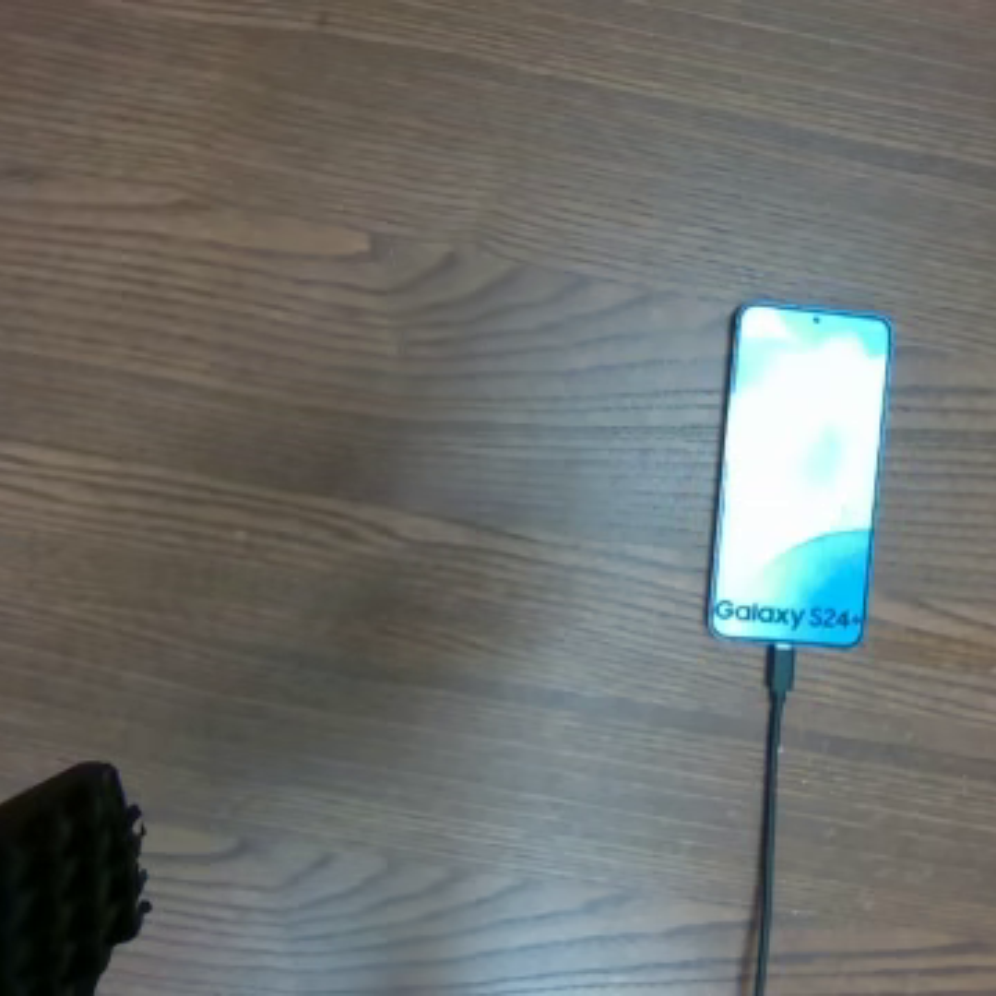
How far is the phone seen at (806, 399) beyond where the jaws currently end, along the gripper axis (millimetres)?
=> 328 millimeters
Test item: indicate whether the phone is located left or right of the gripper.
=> Right
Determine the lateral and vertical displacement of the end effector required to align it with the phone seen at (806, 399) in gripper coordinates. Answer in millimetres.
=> Right by 112 millimeters, then down by 71 millimeters
